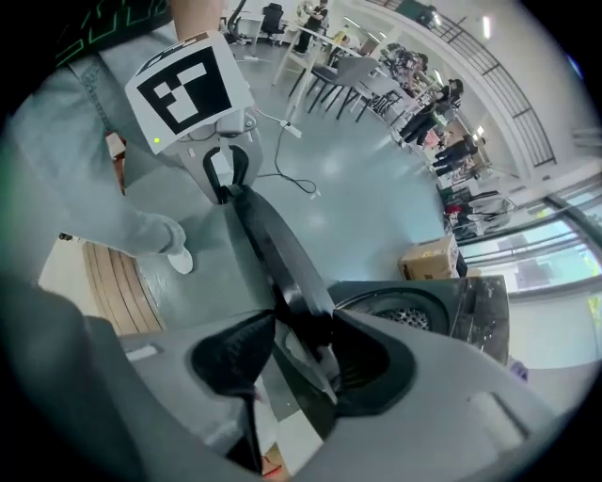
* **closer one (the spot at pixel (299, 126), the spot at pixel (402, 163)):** spot at pixel (299, 126)
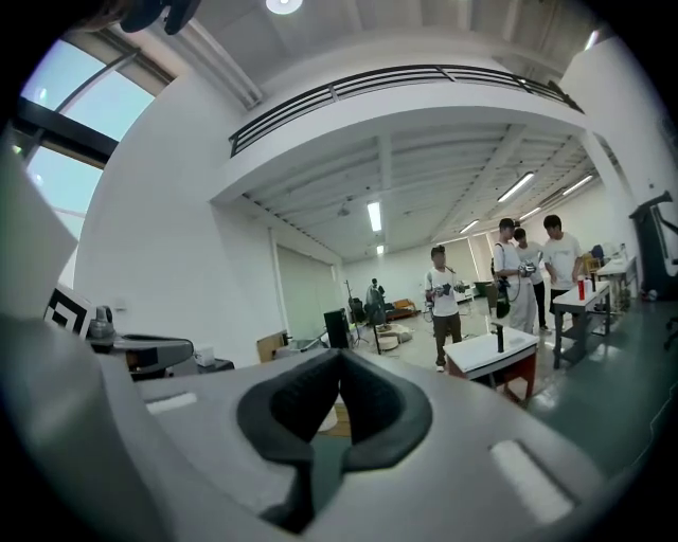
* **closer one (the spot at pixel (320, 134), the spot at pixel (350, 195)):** spot at pixel (320, 134)
